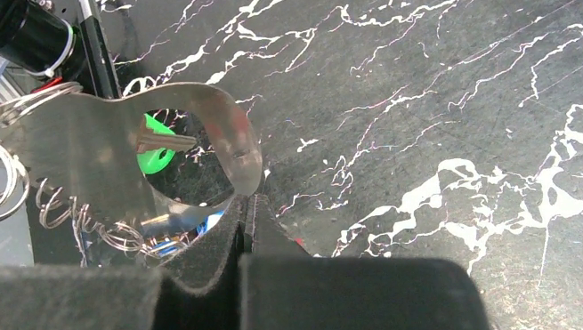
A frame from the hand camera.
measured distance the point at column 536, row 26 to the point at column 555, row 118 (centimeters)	6.3
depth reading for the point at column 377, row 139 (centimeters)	25.8
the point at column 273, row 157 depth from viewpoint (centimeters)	27.9
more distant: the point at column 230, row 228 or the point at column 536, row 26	point at column 536, row 26
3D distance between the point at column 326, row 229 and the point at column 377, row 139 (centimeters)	6.8
